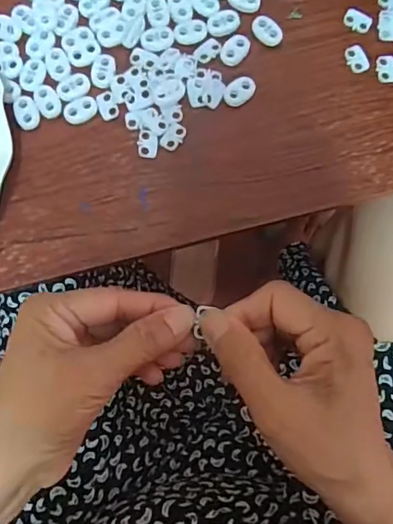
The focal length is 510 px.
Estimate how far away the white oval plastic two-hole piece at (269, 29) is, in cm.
35.0
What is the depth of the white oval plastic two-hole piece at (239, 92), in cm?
34.4
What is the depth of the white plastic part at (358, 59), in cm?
34.9
